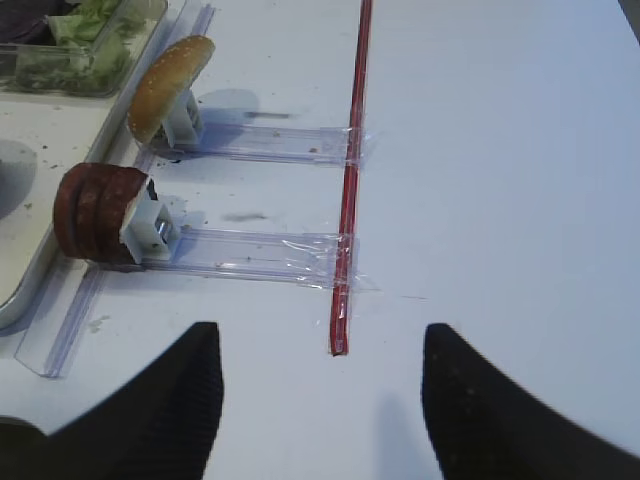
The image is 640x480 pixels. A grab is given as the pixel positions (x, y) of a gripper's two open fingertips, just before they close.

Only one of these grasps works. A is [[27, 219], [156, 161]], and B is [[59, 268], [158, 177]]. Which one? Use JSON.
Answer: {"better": "B", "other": "slips"}

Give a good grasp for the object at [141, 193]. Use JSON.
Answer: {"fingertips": [[42, 255], [177, 190]]}

